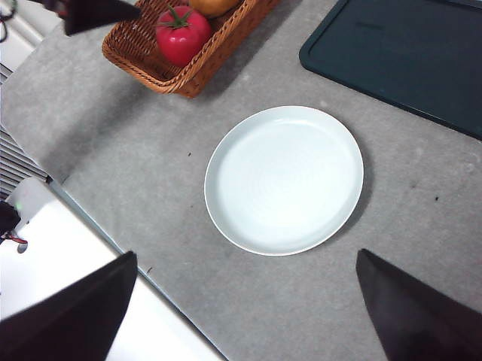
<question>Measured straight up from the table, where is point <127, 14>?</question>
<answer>~0.132 m</answer>
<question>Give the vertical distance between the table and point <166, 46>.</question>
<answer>~0.058 m</answer>
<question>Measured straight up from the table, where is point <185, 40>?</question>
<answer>~0.059 m</answer>
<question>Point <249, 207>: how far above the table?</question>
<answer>~0.000 m</answer>
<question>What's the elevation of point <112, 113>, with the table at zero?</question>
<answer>~0.000 m</answer>
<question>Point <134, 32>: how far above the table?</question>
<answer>~0.040 m</answer>
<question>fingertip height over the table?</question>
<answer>~0.245 m</answer>
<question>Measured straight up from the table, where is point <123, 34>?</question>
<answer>~0.049 m</answer>
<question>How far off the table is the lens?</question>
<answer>~0.363 m</answer>
